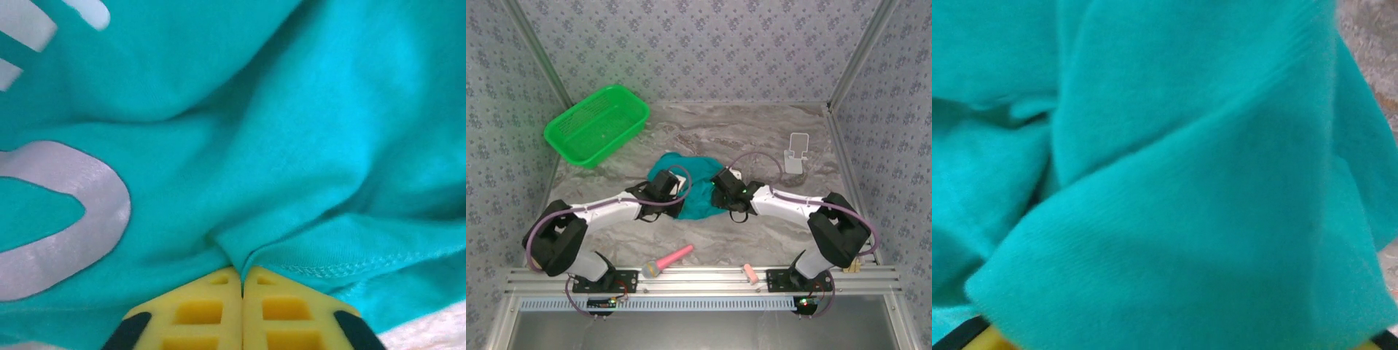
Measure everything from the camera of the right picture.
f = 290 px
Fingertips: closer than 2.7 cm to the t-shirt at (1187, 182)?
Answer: no
